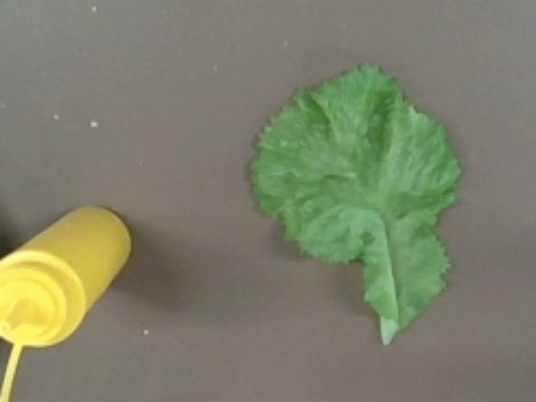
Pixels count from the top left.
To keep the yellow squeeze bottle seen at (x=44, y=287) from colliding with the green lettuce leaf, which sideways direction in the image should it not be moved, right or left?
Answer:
right
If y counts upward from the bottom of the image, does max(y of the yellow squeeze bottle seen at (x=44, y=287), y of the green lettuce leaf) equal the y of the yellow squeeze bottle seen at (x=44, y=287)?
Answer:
no
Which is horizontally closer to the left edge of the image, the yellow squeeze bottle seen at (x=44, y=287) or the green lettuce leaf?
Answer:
the yellow squeeze bottle
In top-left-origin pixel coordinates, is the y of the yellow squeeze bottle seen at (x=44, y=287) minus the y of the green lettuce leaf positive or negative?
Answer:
positive
